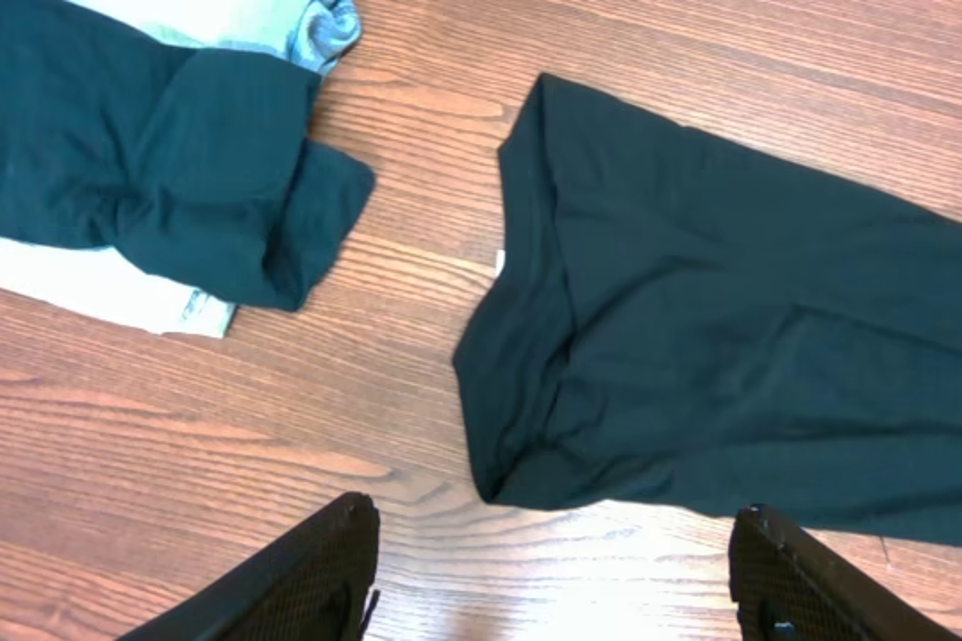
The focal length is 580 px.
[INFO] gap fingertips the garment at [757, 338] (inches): 14.7
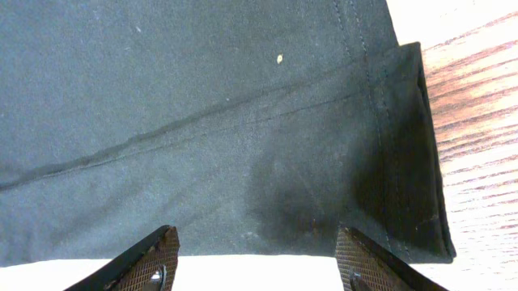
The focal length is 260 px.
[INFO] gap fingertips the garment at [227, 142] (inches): 2.7
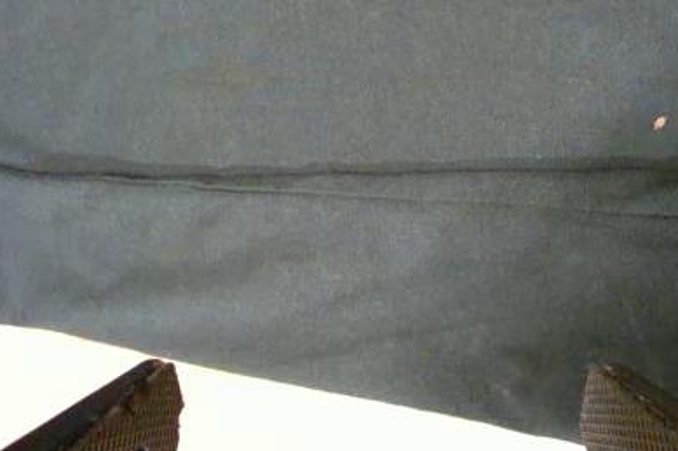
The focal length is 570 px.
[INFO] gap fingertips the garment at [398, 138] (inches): 4.6
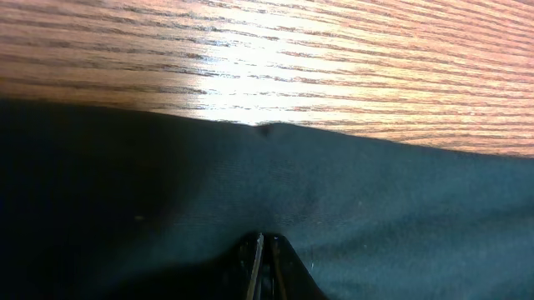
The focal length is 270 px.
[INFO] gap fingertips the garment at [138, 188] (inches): 1.8
